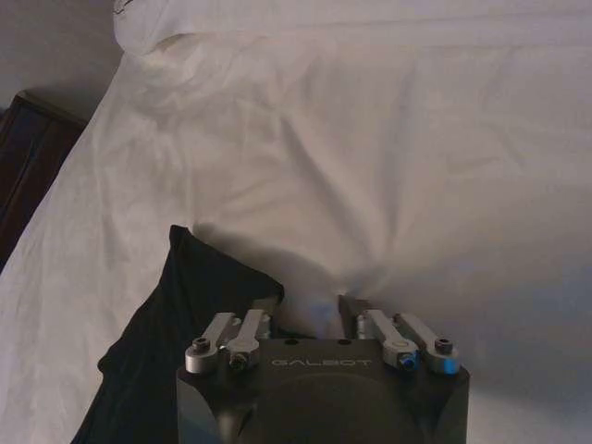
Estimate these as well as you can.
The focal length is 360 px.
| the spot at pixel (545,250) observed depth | 145 mm |
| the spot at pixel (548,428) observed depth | 132 mm |
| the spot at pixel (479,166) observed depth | 175 mm |
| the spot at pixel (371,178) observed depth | 224 mm |
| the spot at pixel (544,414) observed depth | 133 mm |
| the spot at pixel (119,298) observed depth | 468 mm |
